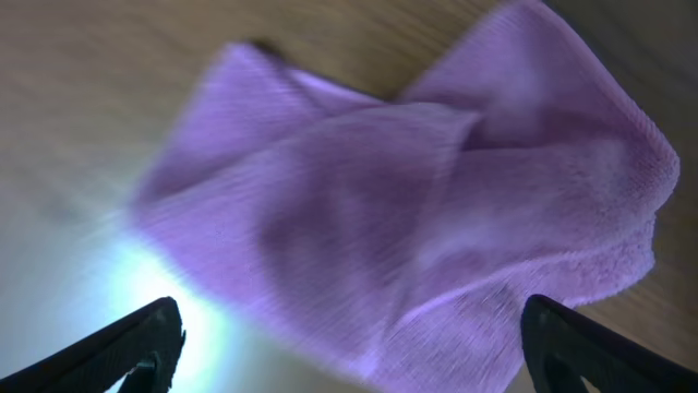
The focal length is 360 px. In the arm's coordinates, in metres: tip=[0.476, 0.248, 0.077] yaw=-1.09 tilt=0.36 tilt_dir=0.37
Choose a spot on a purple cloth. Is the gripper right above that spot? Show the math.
Purple cloth: pixel (372, 217)
Spot straight below the gripper: (340, 258)
Offset right in the picture ~ 0.015 m
Offset up in the picture ~ 0.019 m
Picture right, in the arm's axes = (cos(yaw), sin(yaw)) = (cos(-1.09), sin(-1.09)) = (0.462, -0.887)
Picture up, in the arm's axes = (-sin(yaw), cos(yaw)) = (0.887, 0.462)
Move = offset right * picture right + offset up * picture up = 0.015 * (0.462, -0.887) + 0.019 * (0.887, 0.462) = (0.024, -0.005) m
Target = tip + move = (0.476, 0.248) + (0.024, -0.005) = (0.500, 0.243) m
Length of the move = sqrt(0.024**2 + (-0.005)**2) = 0.025 m
Lined up (within 0.02 m)? 0.025 >= 0.02, so no
